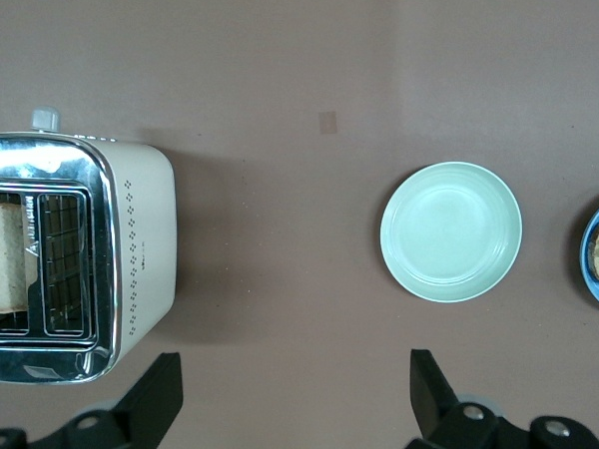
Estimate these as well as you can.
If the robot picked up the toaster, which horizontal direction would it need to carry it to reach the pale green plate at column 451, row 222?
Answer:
right
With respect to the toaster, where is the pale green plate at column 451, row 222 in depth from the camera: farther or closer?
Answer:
farther
